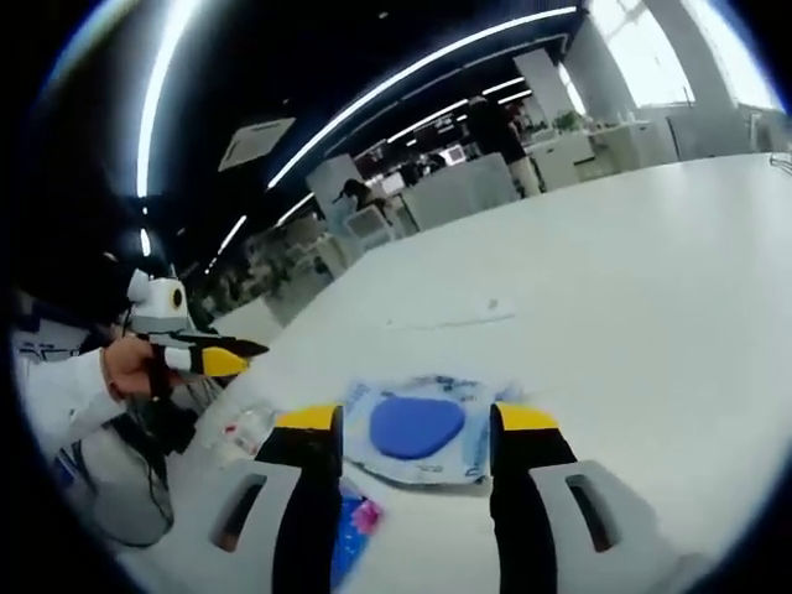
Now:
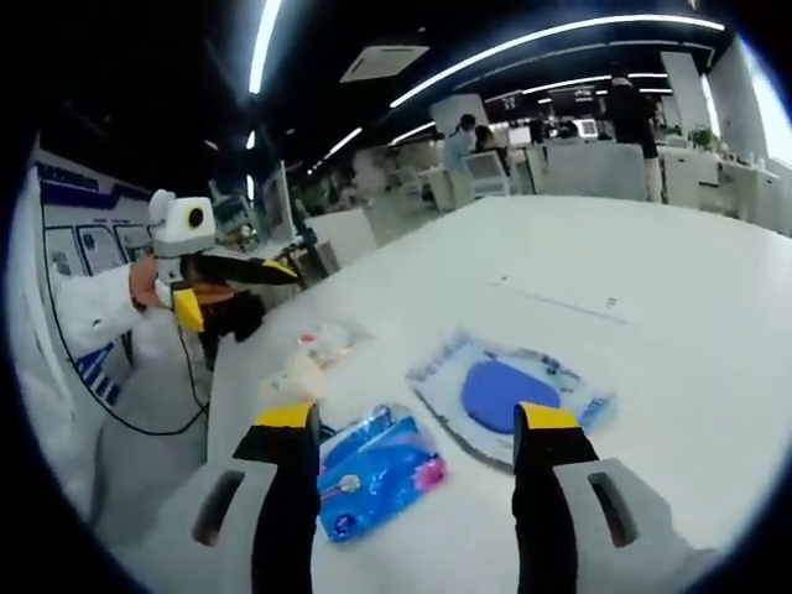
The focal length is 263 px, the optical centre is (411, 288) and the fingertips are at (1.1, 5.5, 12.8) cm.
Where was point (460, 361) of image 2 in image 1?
[362, 409]
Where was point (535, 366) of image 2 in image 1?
[431, 389]
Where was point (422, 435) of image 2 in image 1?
[344, 484]
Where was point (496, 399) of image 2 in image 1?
[405, 429]
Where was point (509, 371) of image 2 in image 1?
[408, 402]
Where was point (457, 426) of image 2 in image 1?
[374, 466]
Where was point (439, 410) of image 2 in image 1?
[355, 457]
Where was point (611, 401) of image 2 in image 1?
[515, 391]
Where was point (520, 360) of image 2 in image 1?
[416, 389]
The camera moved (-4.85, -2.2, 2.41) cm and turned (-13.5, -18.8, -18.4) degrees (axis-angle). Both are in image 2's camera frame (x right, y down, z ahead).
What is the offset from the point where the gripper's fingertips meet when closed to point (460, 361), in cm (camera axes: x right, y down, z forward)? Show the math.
Same point in image 1: (362, 409)
Lens distortion: too large to triangulate
Depth by eye ≈ 29.9 cm
Right of the camera ≈ 5.9 cm
Down from the camera ≈ 8.8 cm
Offset = (right, down, depth) − fingertips = (5.9, 8.8, 29.9) − (1.1, 5.5, 12.8) = (4.8, 3.3, 17.1) cm
Would closing now pinch that exact spot? no
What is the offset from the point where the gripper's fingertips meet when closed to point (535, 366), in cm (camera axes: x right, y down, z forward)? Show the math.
Same point in image 1: (431, 389)
Lens distortion: too large to triangulate
Depth by eye ≈ 25.6 cm
Right of the camera ≈ 13.6 cm
Down from the camera ≈ 8.6 cm
Offset = (right, down, depth) − fingertips = (13.6, 8.6, 25.6) − (1.1, 5.5, 12.8) = (12.5, 3.1, 12.8) cm
Would closing now pinch that exact spot? no
